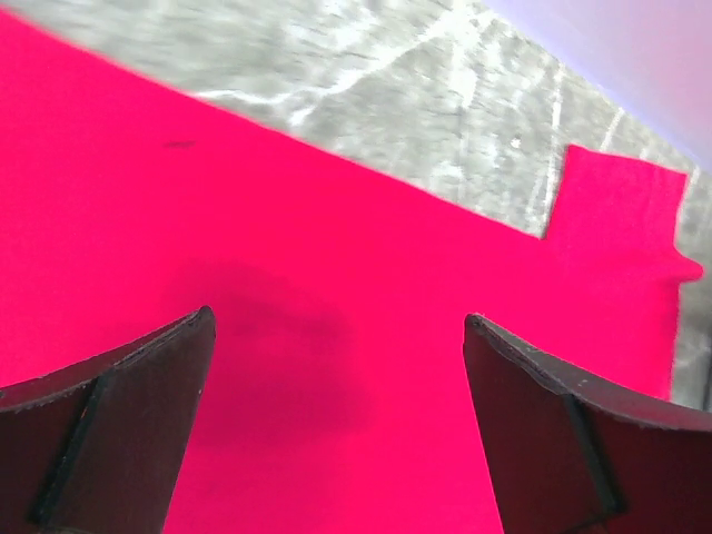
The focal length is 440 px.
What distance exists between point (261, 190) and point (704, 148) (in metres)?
0.486

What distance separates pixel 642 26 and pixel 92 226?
0.411 meters

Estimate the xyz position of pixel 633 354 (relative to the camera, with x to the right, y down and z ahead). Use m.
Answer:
(0.280, 0.085, 0.432)

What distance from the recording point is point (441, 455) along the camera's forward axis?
1.060ft

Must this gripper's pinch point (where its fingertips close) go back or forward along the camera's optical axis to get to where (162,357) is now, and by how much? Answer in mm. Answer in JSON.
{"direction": "back", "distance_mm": 40}

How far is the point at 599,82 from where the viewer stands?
406 mm

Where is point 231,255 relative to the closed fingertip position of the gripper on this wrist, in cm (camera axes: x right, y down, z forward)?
(-6.6, -2.6, 10.6)

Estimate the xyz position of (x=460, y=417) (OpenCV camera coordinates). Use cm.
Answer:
(8.1, 11.3, 33.1)

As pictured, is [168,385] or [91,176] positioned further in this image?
[91,176]

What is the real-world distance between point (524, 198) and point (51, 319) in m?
0.342

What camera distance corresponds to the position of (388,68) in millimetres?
305

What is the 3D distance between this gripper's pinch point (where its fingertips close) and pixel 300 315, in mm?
127

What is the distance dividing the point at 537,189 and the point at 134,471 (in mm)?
364

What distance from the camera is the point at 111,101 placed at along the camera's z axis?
8.92 inches

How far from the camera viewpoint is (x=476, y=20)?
34.0 cm

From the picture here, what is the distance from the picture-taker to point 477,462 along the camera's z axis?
1.109 ft

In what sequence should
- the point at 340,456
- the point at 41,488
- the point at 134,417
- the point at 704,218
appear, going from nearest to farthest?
the point at 41,488
the point at 134,417
the point at 340,456
the point at 704,218

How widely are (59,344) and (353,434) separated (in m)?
0.181

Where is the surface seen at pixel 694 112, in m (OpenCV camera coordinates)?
(0.328, -0.151, 0.415)

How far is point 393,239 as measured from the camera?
0.304 m

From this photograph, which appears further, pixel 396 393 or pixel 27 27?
pixel 396 393

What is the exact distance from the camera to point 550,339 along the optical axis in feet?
1.243

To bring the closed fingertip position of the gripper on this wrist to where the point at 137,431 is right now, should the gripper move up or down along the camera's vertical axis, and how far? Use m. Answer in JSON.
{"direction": "down", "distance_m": 0.019}

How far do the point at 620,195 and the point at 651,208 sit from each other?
2.12 inches

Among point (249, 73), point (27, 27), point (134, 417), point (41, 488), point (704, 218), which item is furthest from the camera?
point (704, 218)

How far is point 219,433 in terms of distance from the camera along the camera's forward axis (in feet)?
0.828
